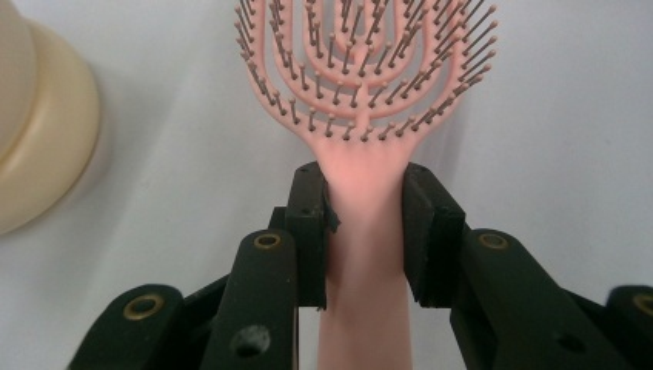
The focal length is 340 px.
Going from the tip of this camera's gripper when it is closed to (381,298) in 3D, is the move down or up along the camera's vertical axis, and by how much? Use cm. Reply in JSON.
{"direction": "down", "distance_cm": 2.8}

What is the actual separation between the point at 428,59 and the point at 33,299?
0.185m

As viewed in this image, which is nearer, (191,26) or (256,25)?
(256,25)

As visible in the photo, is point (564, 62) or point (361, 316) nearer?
point (361, 316)

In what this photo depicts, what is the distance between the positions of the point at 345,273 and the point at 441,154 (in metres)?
0.083

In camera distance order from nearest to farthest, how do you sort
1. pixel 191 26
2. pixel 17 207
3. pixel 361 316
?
pixel 361 316 < pixel 17 207 < pixel 191 26

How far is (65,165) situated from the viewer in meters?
0.139

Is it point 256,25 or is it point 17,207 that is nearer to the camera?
point 256,25

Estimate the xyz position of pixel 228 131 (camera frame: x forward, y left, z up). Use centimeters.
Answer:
(15.8, 4.6, 2.5)

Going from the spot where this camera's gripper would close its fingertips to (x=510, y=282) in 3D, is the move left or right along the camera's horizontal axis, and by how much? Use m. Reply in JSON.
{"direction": "right", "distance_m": 0.022}

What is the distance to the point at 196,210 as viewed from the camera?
0.490 ft

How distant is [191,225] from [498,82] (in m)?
0.153

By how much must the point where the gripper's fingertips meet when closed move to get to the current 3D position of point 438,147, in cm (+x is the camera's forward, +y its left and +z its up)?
(3.6, -3.9, 1.9)

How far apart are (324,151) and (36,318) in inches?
5.87

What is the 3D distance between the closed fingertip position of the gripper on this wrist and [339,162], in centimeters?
2.0

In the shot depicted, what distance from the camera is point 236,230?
0.146m

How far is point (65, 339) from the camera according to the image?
0.140 m

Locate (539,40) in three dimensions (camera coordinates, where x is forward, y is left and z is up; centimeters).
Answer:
(15.6, -10.0, 6.8)

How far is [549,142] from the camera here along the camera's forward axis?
144mm

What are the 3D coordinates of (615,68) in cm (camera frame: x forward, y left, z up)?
(15.0, -13.0, 5.3)

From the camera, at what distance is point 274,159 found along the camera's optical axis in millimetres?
153

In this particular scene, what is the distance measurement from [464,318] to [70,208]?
0.171 meters

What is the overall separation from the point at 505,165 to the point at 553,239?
35 mm

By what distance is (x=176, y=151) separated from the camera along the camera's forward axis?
15.7 cm

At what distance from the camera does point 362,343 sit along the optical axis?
8.6 cm

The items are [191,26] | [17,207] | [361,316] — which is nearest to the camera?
[361,316]

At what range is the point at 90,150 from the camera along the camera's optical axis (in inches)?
5.84
